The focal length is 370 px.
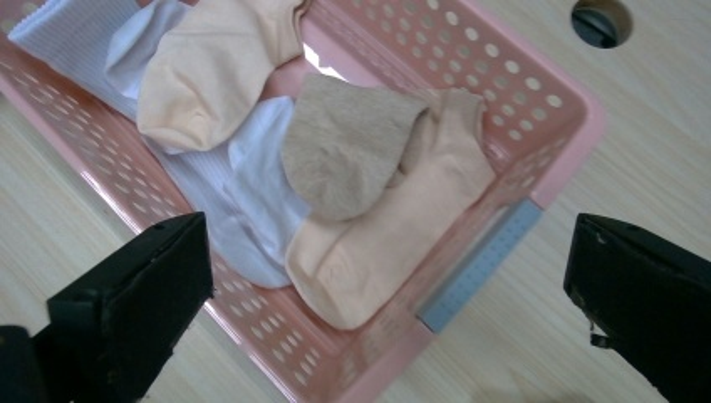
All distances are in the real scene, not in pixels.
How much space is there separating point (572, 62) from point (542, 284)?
17.4 centimetres

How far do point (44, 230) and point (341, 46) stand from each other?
255mm

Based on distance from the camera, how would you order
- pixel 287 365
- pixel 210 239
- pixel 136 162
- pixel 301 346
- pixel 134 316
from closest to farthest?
1. pixel 134 316
2. pixel 287 365
3. pixel 301 346
4. pixel 210 239
5. pixel 136 162

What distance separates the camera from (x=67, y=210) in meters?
0.261

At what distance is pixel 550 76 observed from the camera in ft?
0.628

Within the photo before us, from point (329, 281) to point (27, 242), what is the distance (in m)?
0.217

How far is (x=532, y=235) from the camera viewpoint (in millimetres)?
258

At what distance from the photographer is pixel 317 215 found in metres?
0.248

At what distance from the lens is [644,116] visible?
274 millimetres

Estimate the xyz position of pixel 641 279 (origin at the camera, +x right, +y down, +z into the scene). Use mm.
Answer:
(52, 14, 66)

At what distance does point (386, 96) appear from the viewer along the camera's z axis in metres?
0.239

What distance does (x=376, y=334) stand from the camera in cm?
20.4

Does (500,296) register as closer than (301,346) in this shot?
No

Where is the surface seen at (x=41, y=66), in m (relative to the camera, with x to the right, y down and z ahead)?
(-0.206, -0.088, 0.237)

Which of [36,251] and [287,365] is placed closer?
[287,365]

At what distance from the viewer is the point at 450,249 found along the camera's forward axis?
0.220 metres

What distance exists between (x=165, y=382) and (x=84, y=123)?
176 mm

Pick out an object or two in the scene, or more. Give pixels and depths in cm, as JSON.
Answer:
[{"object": "tan-brown sock", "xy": [347, 146], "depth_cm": 24.9}, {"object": "grey strip", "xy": [483, 266], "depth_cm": 17.1}]
